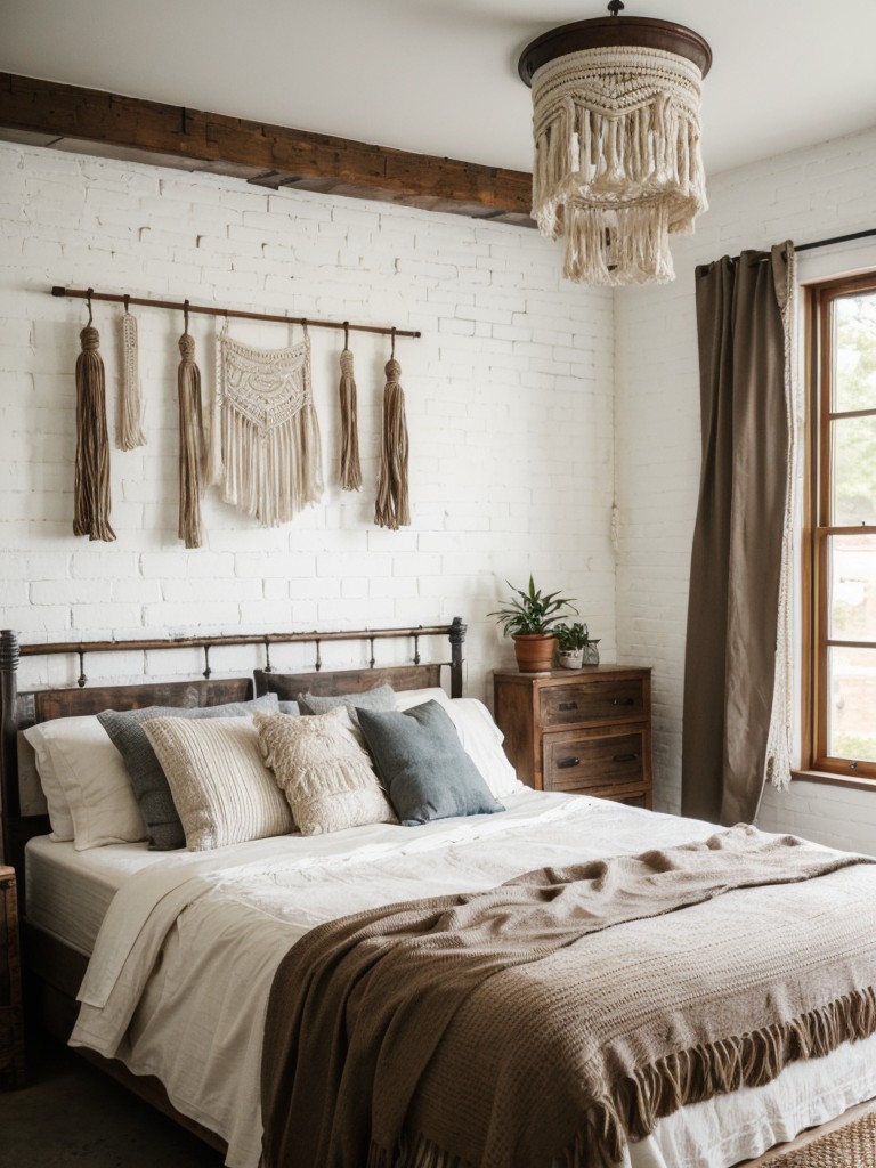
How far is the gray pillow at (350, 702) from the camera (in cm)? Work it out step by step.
Endpoints: (300, 712), (396, 701)
Physical size ~ 33.9 cm
Size in the image = sqrt((396 - 300)**2 + (712 - 701)**2) = 97 px
Focal length ~ 1180 px
Depth = focal length * physical size / size in the image = 1180 * 33.9 / 97 = 412.4 cm
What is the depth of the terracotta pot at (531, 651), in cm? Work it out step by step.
Endpoints: (514, 654), (556, 654)
Physical size ~ 16.9 cm
Size in the image = 556 - 514 = 42 px
Depth = focal length * physical size / size in the image = 1180 * 16.9 / 42 = 474.8 cm
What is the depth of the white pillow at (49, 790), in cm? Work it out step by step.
Endpoints: (33, 726), (66, 842)
Physical size ~ 37.1 cm
Size in the image = sqrt((66 - 33)**2 + (842 - 726)**2) = 121 px
Depth = focal length * physical size / size in the image = 1180 * 37.1 / 121 = 361.8 cm
